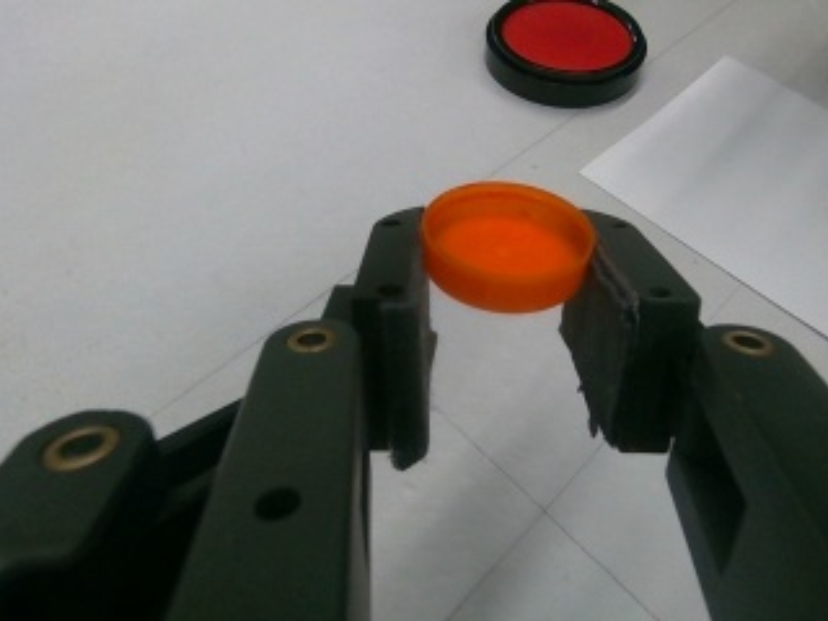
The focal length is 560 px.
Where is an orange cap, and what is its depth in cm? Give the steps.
Position in the image: (508, 244)
Edge pixels: (425, 247), (593, 247)
Span in the image = 593 − 425 = 168 px
Physical span ≈ 3.1 cm
Depth = focal length × physical span ÷ span in the image = 560 × 3.1 ÷ 168 = 10.3 cm
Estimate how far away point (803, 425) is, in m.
0.064
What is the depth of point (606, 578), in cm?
13.5
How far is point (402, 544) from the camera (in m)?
0.138
